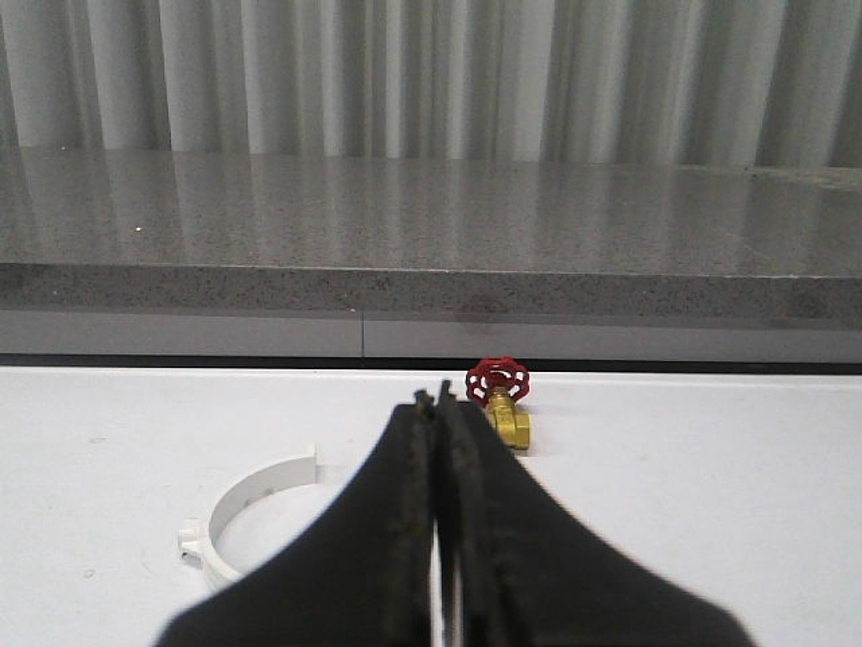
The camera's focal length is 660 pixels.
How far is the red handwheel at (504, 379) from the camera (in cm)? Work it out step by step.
Real span ≈ 5.0 cm
Edges: (466, 384), (528, 377)
Span in the image = √((528 − 466)² + (384 − 377)²) = 62 px
Depth = focal length × real span ÷ span in the image = 660 × 5.0 ÷ 62 = 53.2 cm
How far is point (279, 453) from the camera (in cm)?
48.0
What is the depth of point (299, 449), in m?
0.486
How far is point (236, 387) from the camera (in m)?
0.571
